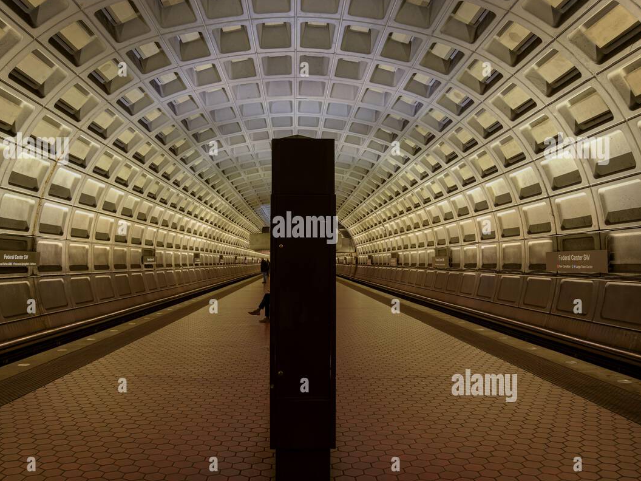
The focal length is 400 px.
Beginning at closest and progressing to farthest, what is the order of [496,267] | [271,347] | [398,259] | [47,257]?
[271,347] → [47,257] → [496,267] → [398,259]

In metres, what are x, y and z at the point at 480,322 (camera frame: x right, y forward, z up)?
(4.98, 12.48, -2.59)

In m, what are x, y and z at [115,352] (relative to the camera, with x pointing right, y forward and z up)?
(-4.28, 7.97, -2.34)

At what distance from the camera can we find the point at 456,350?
861 cm

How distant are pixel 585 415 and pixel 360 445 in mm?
2978

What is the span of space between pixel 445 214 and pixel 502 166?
571cm

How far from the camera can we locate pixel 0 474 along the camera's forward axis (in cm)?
320

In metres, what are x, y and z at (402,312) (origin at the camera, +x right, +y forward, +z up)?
(3.12, 15.11, -2.76)

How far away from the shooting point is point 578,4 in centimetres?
745

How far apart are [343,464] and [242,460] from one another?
92 centimetres

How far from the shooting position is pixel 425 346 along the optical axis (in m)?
8.97

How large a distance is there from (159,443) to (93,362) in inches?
164

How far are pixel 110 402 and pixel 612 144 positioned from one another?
34.2ft

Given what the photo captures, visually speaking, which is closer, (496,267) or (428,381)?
(428,381)

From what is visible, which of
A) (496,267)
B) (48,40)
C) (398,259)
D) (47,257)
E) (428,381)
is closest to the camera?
(428,381)

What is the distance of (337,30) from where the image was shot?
33.7 feet

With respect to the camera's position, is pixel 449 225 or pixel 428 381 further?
pixel 449 225

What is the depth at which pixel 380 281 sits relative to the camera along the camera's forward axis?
31.2 meters

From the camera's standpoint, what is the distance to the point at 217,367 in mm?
6888

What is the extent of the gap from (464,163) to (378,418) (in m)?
12.3

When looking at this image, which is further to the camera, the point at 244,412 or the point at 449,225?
the point at 449,225

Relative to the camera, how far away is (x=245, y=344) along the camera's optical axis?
350 inches

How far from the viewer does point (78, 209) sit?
11.8m
